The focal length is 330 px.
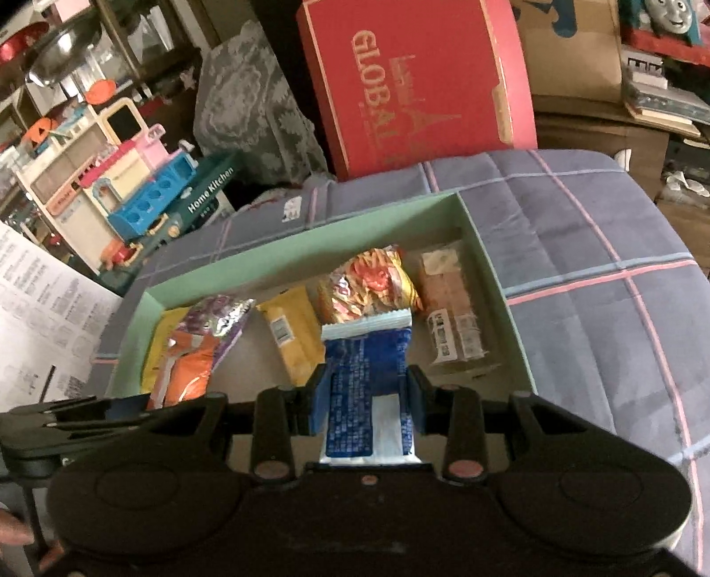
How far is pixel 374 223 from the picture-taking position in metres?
0.298

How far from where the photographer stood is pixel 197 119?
91.8 cm

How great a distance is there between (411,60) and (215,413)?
505mm

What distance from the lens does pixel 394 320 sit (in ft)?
0.525

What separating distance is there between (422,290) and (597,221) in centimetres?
20.9

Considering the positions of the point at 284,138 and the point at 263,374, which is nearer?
the point at 263,374

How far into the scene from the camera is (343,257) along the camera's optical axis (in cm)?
32.5

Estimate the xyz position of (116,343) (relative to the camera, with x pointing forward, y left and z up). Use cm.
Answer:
(40.2, 39.3, -8.0)

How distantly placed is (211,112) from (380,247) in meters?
0.941

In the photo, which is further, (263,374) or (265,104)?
(265,104)

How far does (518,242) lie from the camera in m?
0.291

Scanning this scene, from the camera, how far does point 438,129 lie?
449 millimetres

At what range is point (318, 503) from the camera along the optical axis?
47 millimetres

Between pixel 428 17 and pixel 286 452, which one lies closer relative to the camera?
pixel 286 452

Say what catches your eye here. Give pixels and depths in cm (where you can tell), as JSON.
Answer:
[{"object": "clear-wrapped brownish block", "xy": [453, 306]}, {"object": "blue wrapper", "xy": [366, 386], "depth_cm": 13.7}]

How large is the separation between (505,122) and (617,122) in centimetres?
23.5

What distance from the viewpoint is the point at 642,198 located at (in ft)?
0.941

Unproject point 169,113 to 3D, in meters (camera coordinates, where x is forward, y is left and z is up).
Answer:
(0.880, 0.699, 0.630)
